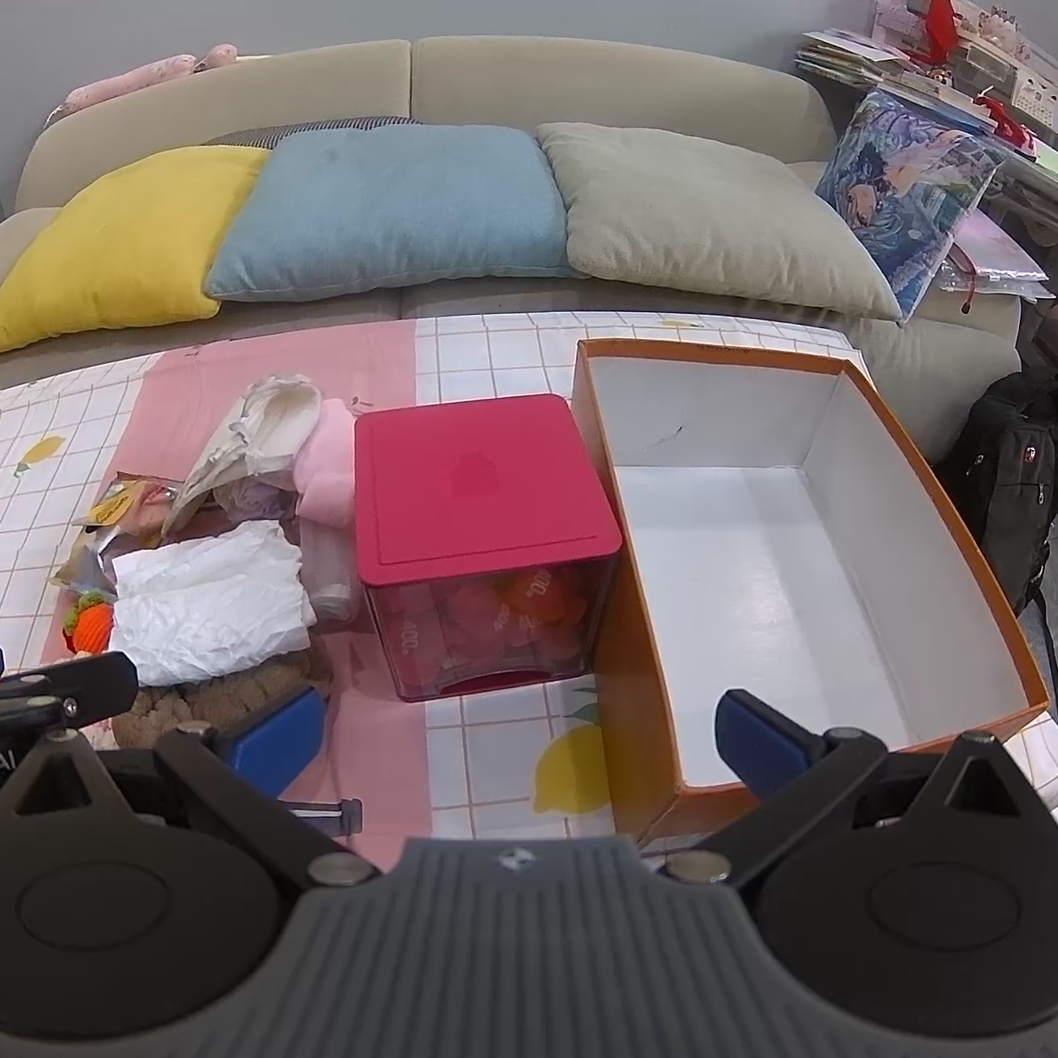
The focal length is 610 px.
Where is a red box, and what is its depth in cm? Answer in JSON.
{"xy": [487, 538], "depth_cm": 26.6}
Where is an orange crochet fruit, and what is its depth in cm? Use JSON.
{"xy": [89, 637], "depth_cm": 30.6}
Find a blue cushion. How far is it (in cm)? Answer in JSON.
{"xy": [347, 211], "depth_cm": 58.2}
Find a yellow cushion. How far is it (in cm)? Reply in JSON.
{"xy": [125, 255], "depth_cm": 54.8}
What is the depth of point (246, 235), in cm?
57.2
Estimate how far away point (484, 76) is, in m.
0.96
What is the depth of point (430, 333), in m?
0.58
